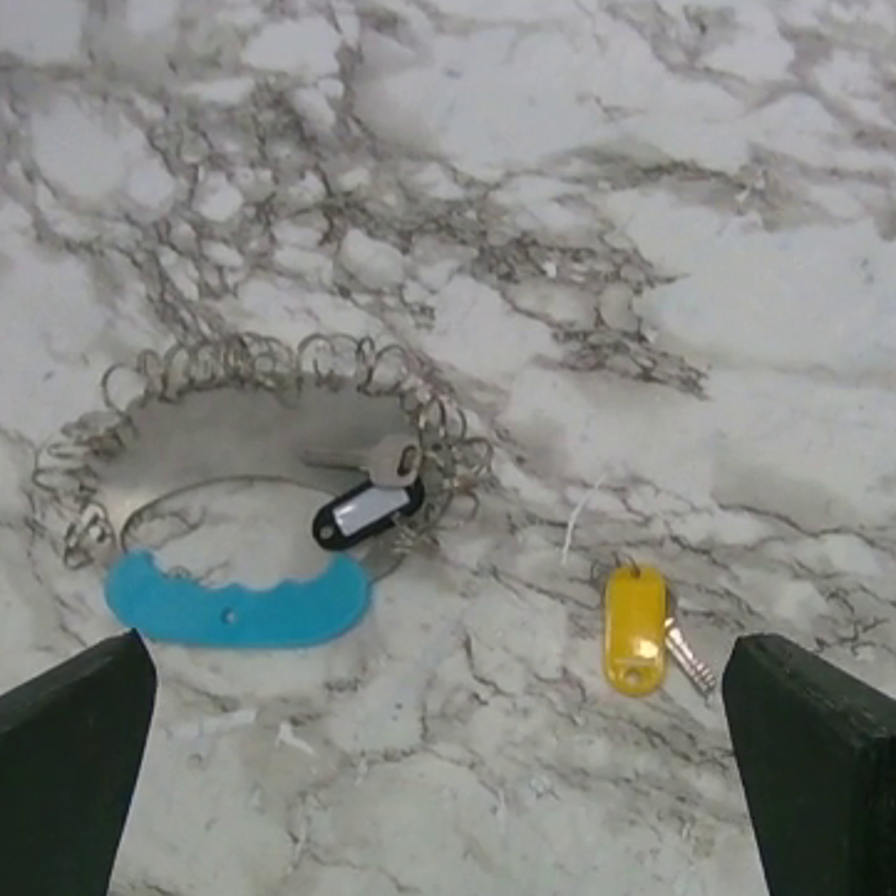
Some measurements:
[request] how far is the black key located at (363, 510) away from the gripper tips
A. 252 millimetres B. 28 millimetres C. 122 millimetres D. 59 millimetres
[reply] A
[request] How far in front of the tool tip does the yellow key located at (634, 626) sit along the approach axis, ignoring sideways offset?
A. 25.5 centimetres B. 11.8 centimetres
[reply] B
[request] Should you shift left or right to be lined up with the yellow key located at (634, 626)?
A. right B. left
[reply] A
